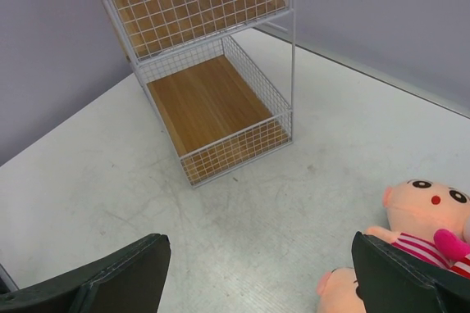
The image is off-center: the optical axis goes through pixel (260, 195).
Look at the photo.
**How many cm is the peach-skinned stuffed toy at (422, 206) from the camera along each axis? The axes are x right, y down, z forward; give signed x, y, z.**
(19.7, 1.4, 39.3)

